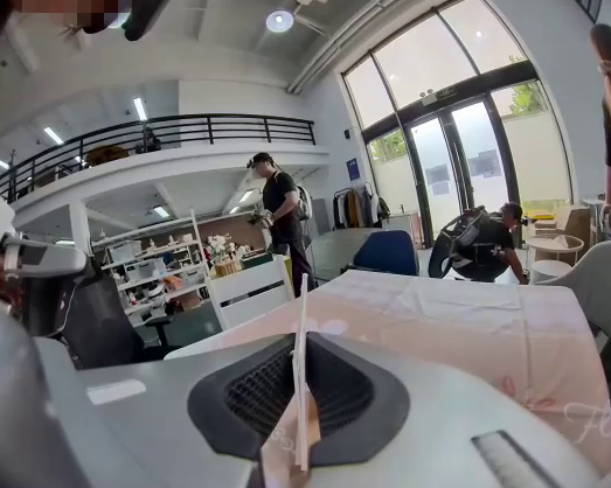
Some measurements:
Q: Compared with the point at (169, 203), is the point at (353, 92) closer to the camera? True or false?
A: True
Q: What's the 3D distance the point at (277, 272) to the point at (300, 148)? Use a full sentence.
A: The actual distance between the point at (277, 272) and the point at (300, 148) is close to 371 cm.
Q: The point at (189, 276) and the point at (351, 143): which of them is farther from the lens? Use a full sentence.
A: Comparing the point at (351, 143) and the point at (189, 276), the more distant object is the point at (351, 143).
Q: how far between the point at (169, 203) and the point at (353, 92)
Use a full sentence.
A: The real-world distance between the point at (169, 203) and the point at (353, 92) is approximately 553 cm.
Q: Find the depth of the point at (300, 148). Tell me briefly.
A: The point at (300, 148) is at a depth of 373 cm.
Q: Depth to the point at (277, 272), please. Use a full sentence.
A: The estimated depth of the point at (277, 272) from the camera is 81 cm.
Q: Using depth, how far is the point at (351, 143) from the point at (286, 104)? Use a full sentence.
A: Between the point at (351, 143) and the point at (286, 104), the distance is 217 cm.
